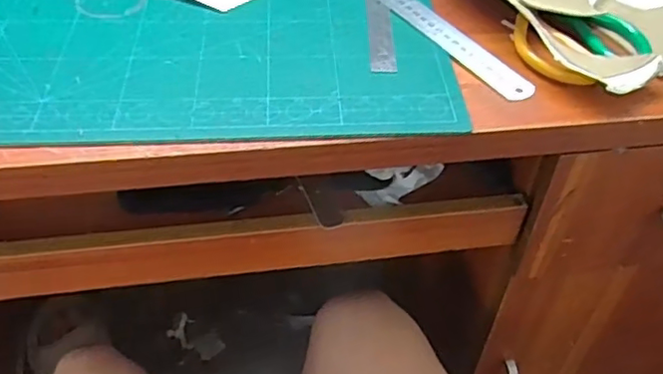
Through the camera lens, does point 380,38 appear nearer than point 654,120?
No

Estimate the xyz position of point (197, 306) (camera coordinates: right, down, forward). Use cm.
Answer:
(-24.2, 21.8, 116.1)

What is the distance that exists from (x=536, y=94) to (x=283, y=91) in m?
0.189

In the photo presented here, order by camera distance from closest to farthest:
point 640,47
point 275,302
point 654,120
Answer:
point 654,120 < point 640,47 < point 275,302

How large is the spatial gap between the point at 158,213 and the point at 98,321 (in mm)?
538

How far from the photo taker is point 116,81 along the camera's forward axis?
454 millimetres

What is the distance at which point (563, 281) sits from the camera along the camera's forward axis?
59.9cm

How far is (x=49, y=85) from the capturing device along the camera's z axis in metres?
0.449

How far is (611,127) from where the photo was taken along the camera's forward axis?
44.1 centimetres

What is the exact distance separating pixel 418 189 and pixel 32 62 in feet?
1.037

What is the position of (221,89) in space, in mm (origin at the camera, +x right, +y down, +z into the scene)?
(-78, -70, 451)

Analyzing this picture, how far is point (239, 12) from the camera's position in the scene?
20.51 inches

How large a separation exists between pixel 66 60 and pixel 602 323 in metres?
0.599

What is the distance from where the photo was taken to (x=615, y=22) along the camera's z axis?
499mm

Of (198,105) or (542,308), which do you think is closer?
(198,105)

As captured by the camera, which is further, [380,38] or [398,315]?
[398,315]

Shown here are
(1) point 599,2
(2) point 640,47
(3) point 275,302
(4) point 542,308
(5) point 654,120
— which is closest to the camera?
(5) point 654,120

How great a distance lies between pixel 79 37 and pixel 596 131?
15.53 inches

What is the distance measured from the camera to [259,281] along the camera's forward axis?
3.869ft

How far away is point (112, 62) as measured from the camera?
0.470 meters

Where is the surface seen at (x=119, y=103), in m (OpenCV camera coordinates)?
(-0.145, -0.057, 0.438)

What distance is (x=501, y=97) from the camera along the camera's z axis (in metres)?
0.460

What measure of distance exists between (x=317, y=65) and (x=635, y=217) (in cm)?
31.2
